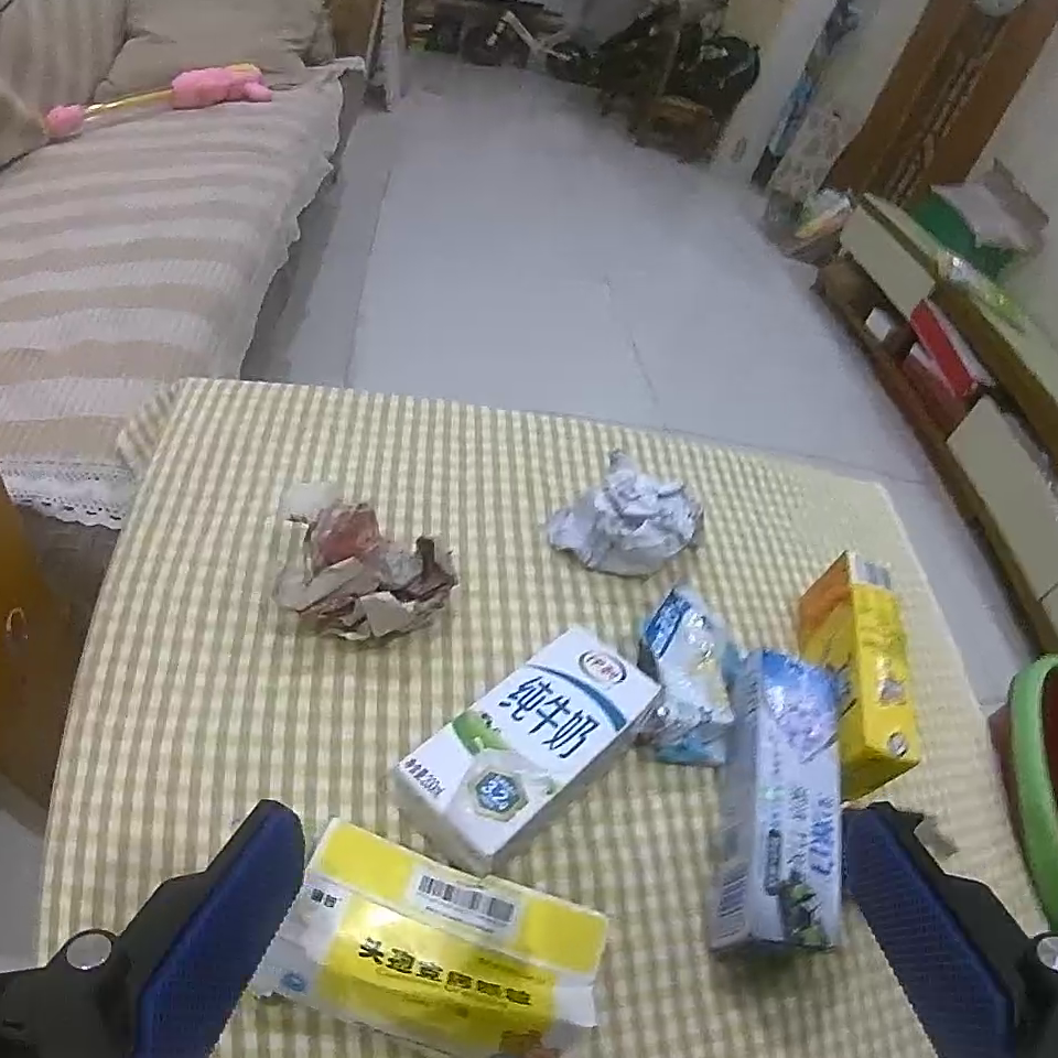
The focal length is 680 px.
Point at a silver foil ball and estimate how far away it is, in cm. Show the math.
Location: (632, 521)
Opposite edges: (585, 567), (673, 480)
Size in the image = √((673 − 585)² + (567 − 480)²) = 124 px
Actual size ≈ 6.9 cm
Depth = focal length × actual size / size in the image = 680 × 6.9 / 124 = 37.8 cm
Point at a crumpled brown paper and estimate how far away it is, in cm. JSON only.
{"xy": [367, 576], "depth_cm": 29.2}
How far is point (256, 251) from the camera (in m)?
0.610
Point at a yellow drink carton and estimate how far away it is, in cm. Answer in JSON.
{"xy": [868, 681], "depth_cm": 32.1}
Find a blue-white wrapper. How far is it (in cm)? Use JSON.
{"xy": [687, 670], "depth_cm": 32.3}
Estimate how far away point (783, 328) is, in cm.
170.2
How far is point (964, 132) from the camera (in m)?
1.540
